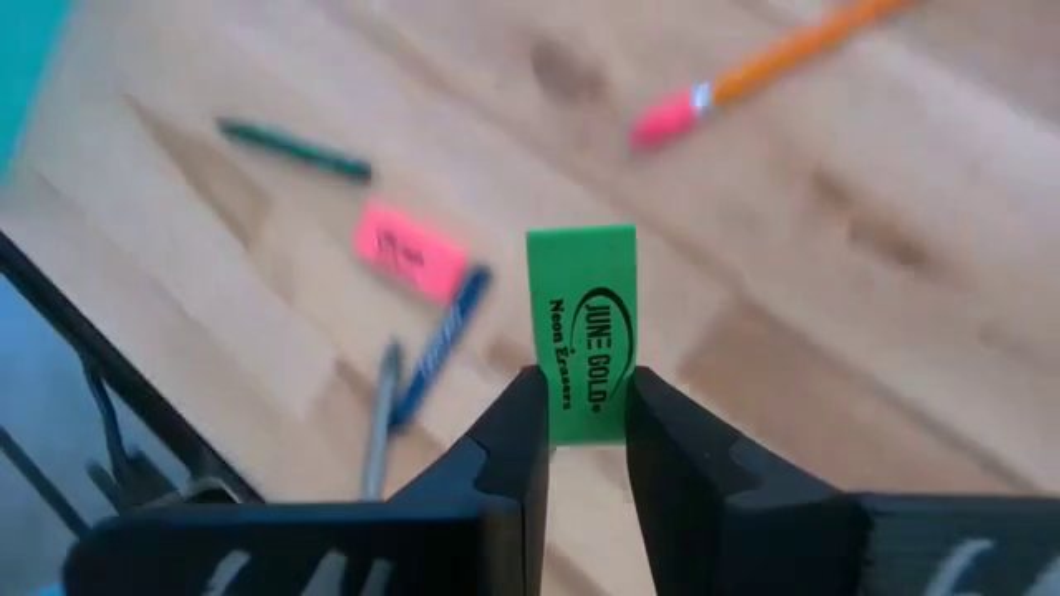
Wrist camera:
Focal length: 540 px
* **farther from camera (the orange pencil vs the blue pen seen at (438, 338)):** the blue pen
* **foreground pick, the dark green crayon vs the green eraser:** the green eraser
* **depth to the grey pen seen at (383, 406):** 24.0 cm
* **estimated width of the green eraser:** 1.8 cm
